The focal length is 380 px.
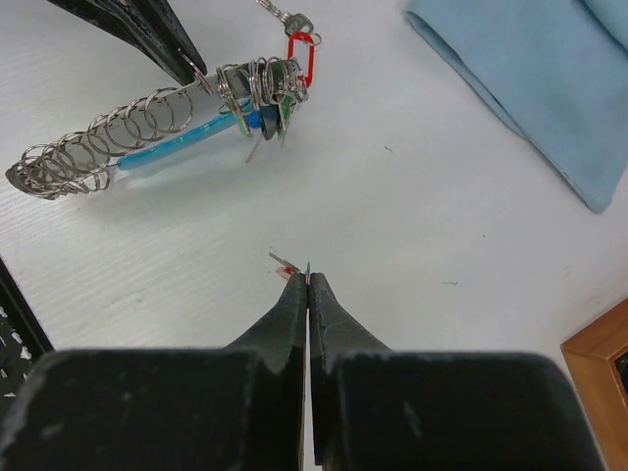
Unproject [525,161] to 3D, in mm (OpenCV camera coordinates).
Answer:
(212, -76, 380)

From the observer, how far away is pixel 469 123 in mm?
364

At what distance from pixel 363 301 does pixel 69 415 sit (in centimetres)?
31.0

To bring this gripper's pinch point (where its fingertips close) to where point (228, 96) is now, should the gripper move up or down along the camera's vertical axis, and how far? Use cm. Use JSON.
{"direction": "up", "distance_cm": 8.1}

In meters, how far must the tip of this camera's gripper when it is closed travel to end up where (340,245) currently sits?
0.18

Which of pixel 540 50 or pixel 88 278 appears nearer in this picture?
pixel 88 278

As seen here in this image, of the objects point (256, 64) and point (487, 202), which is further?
point (487, 202)

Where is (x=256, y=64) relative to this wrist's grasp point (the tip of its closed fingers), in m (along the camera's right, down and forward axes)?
(-0.025, -0.097, 0.027)

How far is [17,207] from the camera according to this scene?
10.42 inches

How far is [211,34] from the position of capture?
302 mm

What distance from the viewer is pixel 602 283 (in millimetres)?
404

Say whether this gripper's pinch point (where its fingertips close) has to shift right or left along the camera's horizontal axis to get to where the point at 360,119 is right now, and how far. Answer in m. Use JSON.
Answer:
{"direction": "right", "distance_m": 0.042}

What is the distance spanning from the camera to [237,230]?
304 mm

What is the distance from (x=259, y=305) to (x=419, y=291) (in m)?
0.14

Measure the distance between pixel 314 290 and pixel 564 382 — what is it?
0.09m

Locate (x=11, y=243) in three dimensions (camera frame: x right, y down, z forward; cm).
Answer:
(-21.0, 0.5, 26.3)

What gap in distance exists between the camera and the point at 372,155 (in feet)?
1.10

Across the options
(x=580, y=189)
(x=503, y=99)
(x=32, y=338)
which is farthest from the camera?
(x=580, y=189)

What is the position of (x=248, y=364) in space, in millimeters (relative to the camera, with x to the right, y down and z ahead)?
(-6, 11, 34)

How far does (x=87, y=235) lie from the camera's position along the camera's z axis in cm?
27.6

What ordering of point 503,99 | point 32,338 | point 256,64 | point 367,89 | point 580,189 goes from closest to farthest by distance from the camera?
point 256,64 → point 32,338 → point 367,89 → point 503,99 → point 580,189

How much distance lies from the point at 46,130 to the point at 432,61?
324 mm

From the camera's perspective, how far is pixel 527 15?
332mm

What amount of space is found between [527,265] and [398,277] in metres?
0.14

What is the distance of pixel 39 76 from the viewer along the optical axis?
0.27 meters

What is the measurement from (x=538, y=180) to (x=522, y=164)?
0.080 ft
